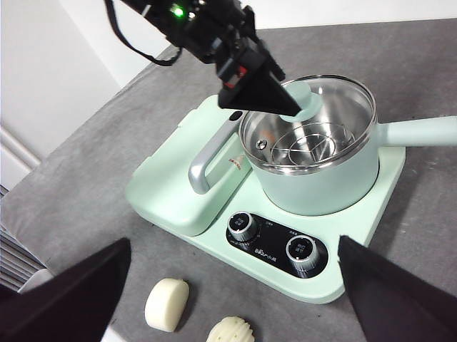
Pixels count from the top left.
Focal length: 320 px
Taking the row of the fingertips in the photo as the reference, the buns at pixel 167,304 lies below it.
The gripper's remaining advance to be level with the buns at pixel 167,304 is 21 cm.
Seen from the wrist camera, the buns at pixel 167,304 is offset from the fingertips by 8 cm left.
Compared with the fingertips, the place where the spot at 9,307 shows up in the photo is lower.
